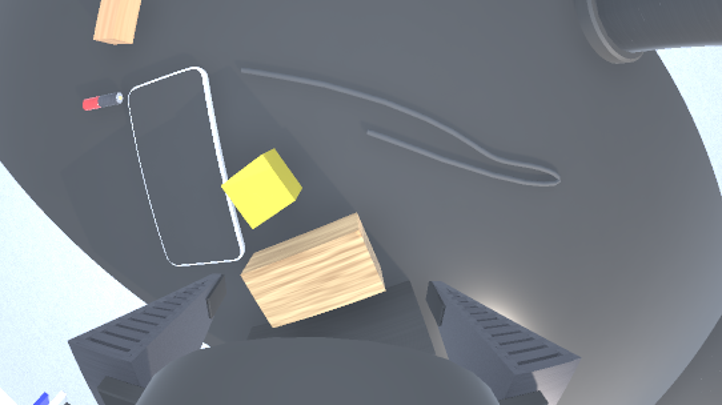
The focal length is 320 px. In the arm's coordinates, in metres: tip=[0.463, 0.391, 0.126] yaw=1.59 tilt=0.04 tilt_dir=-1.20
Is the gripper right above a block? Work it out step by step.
Block: at (315, 272)
Going straight down, the gripper lands at: (334, 210)
Gap right in the image ≈ -0.012 m
Gap up in the image ≈ -0.034 m
Image right, in the arm's axes = (cos(yaw), sin(yaw)) = (cos(1.59), sin(1.59)) = (-0.019, 1.000)
Image up, in the arm's axes = (-sin(yaw), cos(yaw)) = (-1.000, -0.019)
Move = gap right × image right + gap up × image up = -0.012 × (-0.019, 1.000) + (-0.034) × (-1.000, -0.019) = (0.034, -0.011) m
Target = tip + move = (0.463, 0.391) + (0.034, -0.011) = (0.497, 0.380) m
Distance to move = √(0.034² + (-0.011)²) = 0.036 m
Lined up (within 0.02 m)? 0.036 ≥ 0.02, so no
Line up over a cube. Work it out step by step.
Cube: at (263, 188)
Going straight down, the gripper lands at: (334, 210)
Gap right in the image ≈ -0.047 m
Gap up in the image ≈ 0.024 m
Image right, in the arm's axes = (cos(yaw), sin(yaw)) = (cos(1.59), sin(1.59)) = (-0.019, 1.000)
Image up, in the arm's axes = (-sin(yaw), cos(yaw)) = (-1.000, -0.019)
Move = gap right × image right + gap up × image up = -0.047 × (-0.019, 1.000) + 0.024 × (-1.000, -0.019) = (-0.023, -0.047) m
Target = tip + move = (0.463, 0.391) + (-0.023, -0.047) = (0.440, 0.344) m
Distance to move = √((-0.023)² + (-0.047)²) = 0.052 m
Lined up to begin with (within 0.02 m)? 0.052 ≥ 0.02, so no
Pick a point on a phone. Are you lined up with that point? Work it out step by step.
Phone: at (184, 168)
Going straight down, the gripper lands at: (334, 210)
Gap right in the image ≈ -0.118 m
Gap up in the image ≈ 0.030 m
Image right, in the arm's axes = (cos(yaw), sin(yaw)) = (cos(1.59), sin(1.59)) = (-0.019, 1.000)
Image up, in the arm's axes = (-sin(yaw), cos(yaw)) = (-1.000, -0.019)
Move = gap right × image right + gap up × image up = -0.118 × (-0.019, 1.000) + 0.030 × (-1.000, -0.019) = (-0.028, -0.119) m
Target = tip + move = (0.463, 0.391) + (-0.028, -0.119) = (0.435, 0.272) m
Distance to move = √((-0.028)² + (-0.119)²) = 0.122 m
Lined up (within 0.02 m)? 0.122 ≥ 0.02, so no
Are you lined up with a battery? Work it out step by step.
Battery: at (103, 101)
Going straight down, the gripper lands at: (334, 210)
Gap right in the image ≈ -0.201 m
Gap up in the image ≈ 0.087 m
Image right, in the arm's axes = (cos(yaw), sin(yaw)) = (cos(1.59), sin(1.59)) = (-0.019, 1.000)
Image up, in the arm's axes = (-sin(yaw), cos(yaw)) = (-1.000, -0.019)
Move = gap right × image right + gap up × image up = -0.201 × (-0.019, 1.000) + 0.087 × (-1.000, -0.019) = (-0.083, -0.203) m
Target = tip + move = (0.463, 0.391) + (-0.083, -0.203) = (0.380, 0.188) m
Distance to move = √((-0.083)² + (-0.203)²) = 0.219 m
Lined up (within 0.02 m)? 0.219 ≥ 0.02, so no
